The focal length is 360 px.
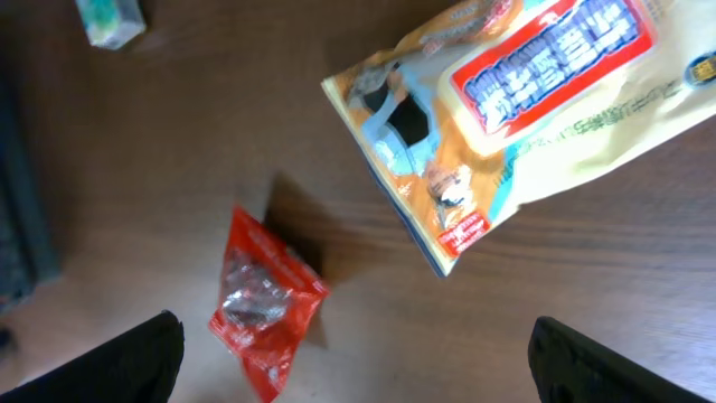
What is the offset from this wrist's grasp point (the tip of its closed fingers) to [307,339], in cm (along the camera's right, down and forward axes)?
(-4.5, 9.7, 24.8)

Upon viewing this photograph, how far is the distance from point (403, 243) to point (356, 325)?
0.092 metres

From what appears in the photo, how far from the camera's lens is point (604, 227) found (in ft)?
0.664

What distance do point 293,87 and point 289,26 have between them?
0.146ft

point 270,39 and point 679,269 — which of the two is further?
point 270,39

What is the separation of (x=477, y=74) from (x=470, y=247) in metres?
0.120

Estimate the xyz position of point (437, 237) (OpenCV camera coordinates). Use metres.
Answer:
(0.044, 0.020, 0.191)

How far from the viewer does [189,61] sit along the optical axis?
13.00 inches

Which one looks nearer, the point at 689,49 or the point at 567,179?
the point at 689,49

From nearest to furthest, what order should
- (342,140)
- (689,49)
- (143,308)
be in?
(689,49), (342,140), (143,308)

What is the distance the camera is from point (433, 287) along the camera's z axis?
0.868 ft

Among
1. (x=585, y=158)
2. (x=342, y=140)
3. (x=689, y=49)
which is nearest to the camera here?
(x=689, y=49)

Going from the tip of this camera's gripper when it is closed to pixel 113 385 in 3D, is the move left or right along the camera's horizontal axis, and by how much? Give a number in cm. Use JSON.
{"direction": "left", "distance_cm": 4.6}

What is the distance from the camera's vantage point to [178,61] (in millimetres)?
338

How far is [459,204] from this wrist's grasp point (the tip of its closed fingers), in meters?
0.110

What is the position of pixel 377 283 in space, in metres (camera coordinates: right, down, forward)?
(0.018, 0.066, 0.288)

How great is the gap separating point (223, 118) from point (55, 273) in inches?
18.21

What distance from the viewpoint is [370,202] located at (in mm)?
273

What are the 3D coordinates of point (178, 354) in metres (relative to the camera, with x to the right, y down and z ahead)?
(-0.046, 0.040, 0.094)

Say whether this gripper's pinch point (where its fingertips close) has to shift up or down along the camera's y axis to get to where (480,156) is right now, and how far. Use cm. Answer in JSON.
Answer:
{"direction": "up", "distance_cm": 5.6}

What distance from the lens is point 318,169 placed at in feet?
0.950

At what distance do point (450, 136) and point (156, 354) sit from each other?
14.6cm

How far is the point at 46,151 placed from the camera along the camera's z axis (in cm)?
51.3

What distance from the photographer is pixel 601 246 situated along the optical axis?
0.206 m

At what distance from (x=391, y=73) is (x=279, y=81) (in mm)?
130

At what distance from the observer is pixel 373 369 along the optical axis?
0.312 metres

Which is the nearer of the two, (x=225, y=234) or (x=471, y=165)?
(x=471, y=165)
